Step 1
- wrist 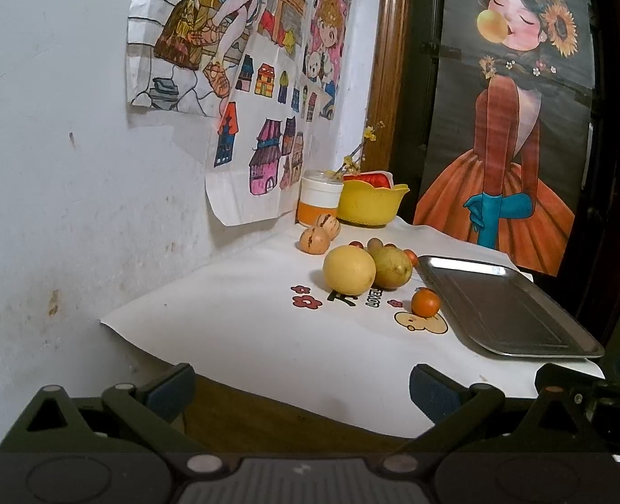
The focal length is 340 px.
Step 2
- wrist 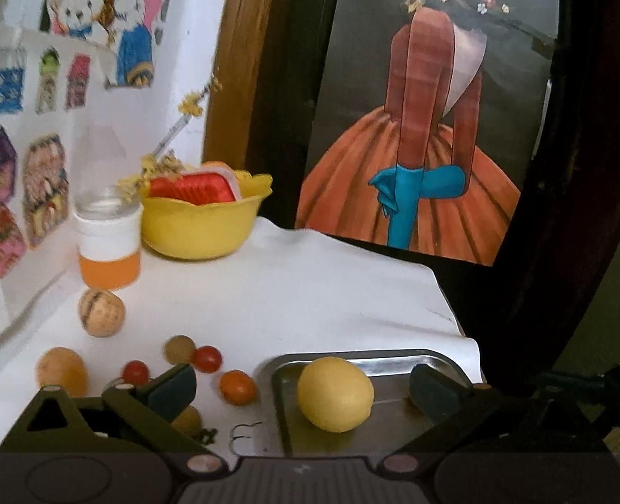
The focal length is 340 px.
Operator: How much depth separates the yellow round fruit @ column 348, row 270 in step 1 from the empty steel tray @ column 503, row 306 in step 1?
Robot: ~5cm.
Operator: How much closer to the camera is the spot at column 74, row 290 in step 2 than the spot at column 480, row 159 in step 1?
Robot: 65cm.
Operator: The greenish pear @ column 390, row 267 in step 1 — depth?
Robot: ~38cm.
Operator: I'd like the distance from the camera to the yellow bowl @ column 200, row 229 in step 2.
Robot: ~39cm.
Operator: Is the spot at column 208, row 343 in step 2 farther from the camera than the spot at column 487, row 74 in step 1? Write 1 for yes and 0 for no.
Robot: 0
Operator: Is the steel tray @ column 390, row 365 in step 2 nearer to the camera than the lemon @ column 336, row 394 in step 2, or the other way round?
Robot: The lemon.
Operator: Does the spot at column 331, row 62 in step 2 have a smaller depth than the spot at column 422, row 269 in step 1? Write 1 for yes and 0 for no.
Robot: 0
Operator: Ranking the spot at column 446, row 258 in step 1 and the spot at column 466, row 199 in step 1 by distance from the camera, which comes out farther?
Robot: The spot at column 466, row 199 in step 1.
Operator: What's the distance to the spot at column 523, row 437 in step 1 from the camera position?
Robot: ~6cm.
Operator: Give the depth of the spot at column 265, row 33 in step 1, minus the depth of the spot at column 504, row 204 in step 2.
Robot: -43cm.
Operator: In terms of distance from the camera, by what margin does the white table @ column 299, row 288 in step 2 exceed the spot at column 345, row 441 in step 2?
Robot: ~20cm.
